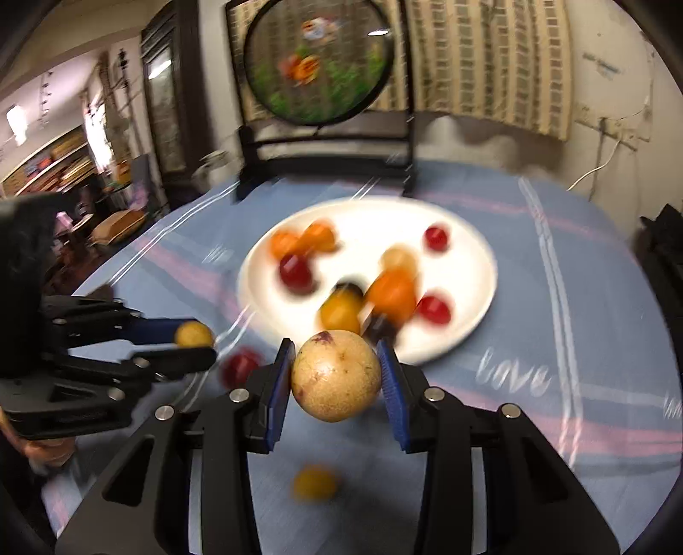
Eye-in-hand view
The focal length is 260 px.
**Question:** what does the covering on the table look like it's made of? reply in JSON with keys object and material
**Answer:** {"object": "table covering", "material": "fabric"}

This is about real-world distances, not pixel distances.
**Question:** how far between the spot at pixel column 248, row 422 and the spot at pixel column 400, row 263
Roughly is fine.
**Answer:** 20 centimeters.

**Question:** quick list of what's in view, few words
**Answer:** gripper jaws, fruit, white plate, tablecloth, round fish decoration, curtain, another gripper at left

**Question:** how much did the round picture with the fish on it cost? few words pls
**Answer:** can't tell from the photo

